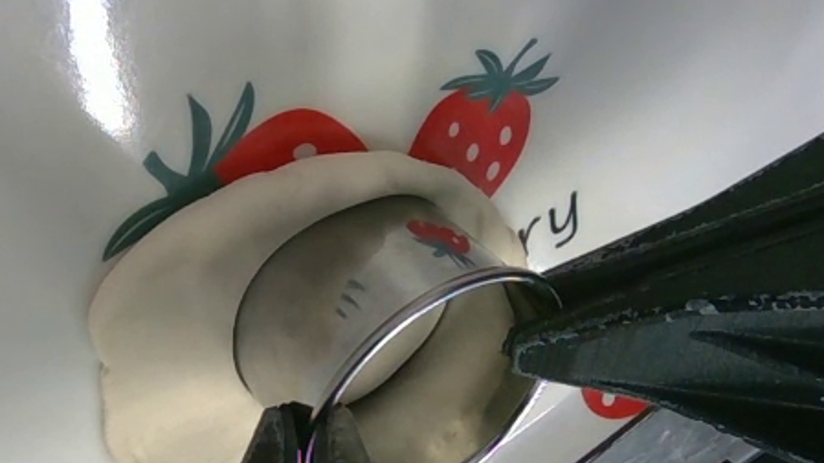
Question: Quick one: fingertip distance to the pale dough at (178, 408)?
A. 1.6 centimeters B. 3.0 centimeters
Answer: B.

